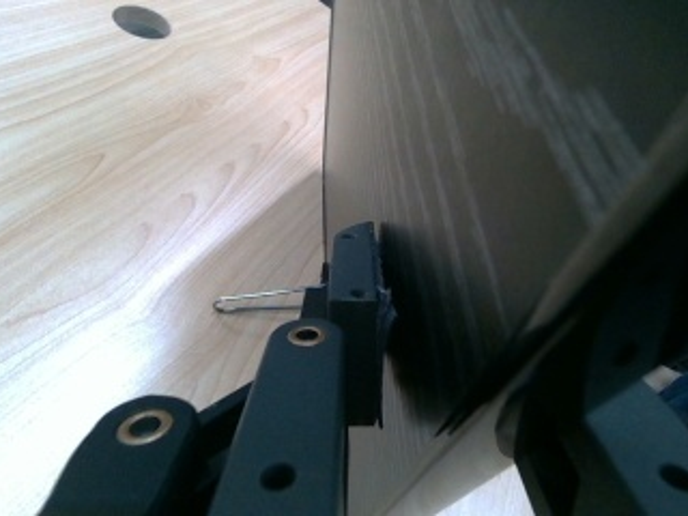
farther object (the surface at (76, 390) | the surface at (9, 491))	The surface at (76, 390).
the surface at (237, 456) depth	5.5 centimetres.
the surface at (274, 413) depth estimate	6.1 centimetres.
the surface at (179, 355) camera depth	27.1 centimetres.
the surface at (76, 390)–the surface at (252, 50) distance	36.7 centimetres.
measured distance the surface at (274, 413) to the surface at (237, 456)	0.8 centimetres.
